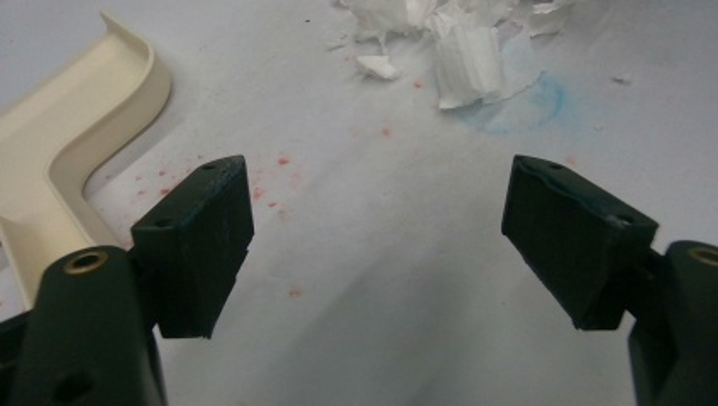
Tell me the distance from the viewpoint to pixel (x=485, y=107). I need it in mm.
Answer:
approximately 153 mm
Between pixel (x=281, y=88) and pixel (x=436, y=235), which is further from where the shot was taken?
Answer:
pixel (x=281, y=88)
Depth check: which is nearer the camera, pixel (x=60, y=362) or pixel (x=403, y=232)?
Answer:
pixel (x=60, y=362)
